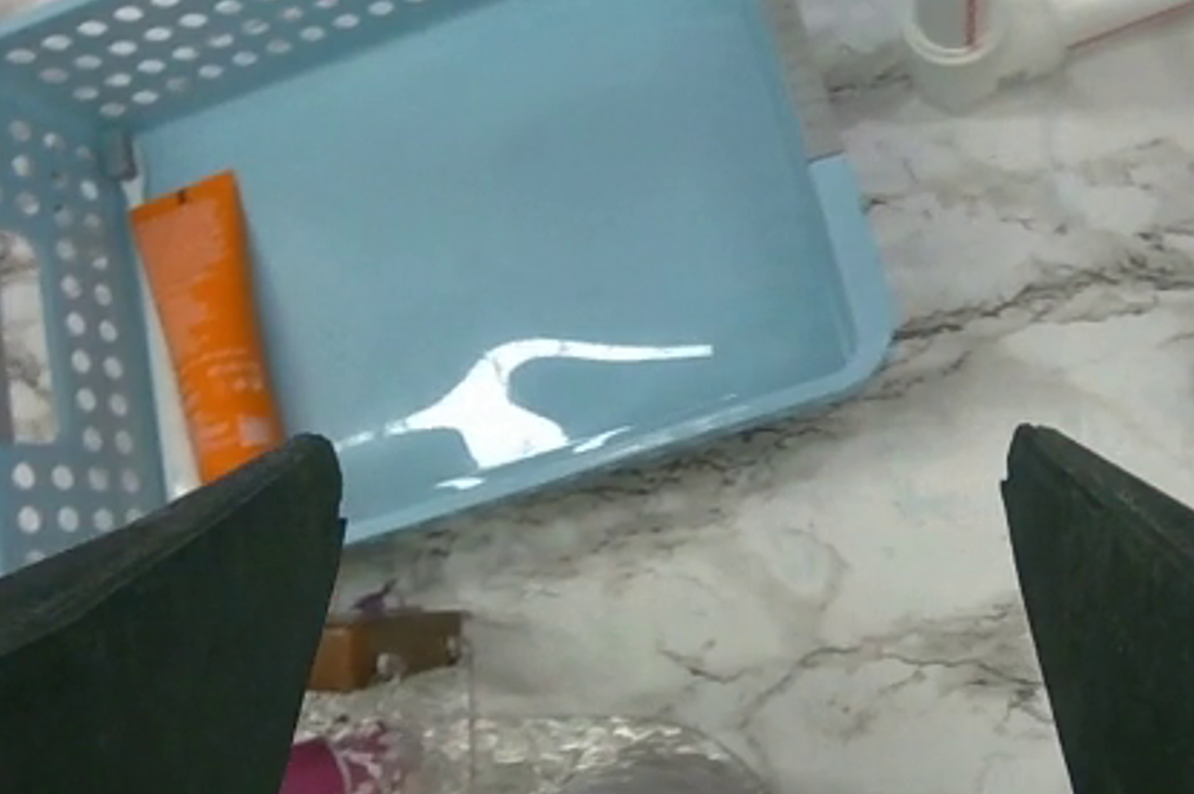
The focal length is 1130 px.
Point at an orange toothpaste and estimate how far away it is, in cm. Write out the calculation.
Position in the image: (194, 231)
Edge pixels: (169, 340), (255, 316)
Size in pixels = sqrt((255 - 169)^2 + (340 - 316)^2) = 89 px
Actual size: about 3.2 cm
Distance from the camera = focal length * actual size / size in pixels = 1130 * 3.2 / 89 = 40.6 cm
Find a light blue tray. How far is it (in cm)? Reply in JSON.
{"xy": [507, 87], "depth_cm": 43.8}
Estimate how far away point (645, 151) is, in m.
0.421
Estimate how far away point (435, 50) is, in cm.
44.7
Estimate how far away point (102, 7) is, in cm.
38.9
